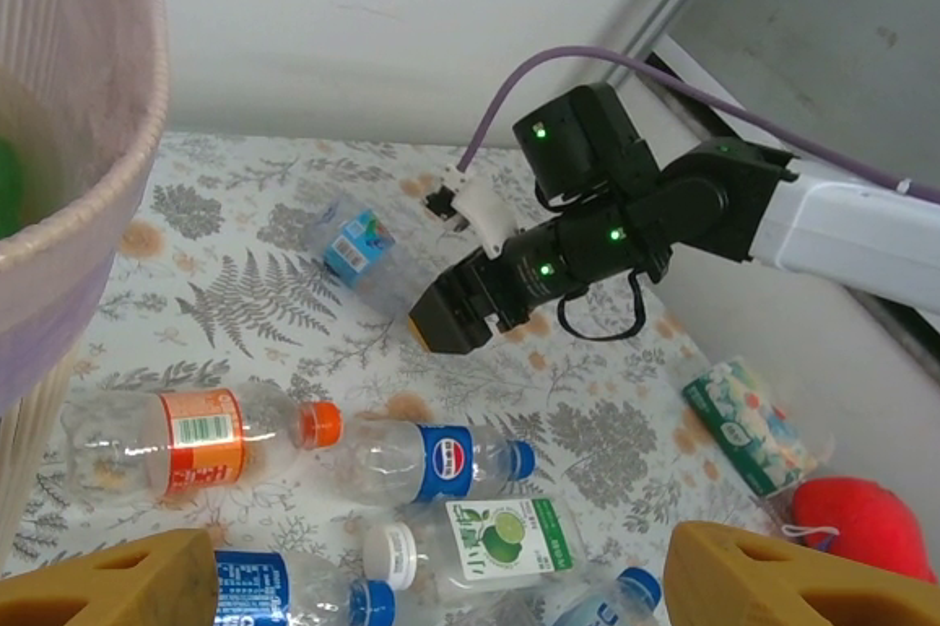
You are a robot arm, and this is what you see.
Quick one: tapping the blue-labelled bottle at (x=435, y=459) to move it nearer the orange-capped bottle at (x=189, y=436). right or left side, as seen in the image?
right
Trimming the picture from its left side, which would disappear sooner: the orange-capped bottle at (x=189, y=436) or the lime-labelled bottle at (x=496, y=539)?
the orange-capped bottle
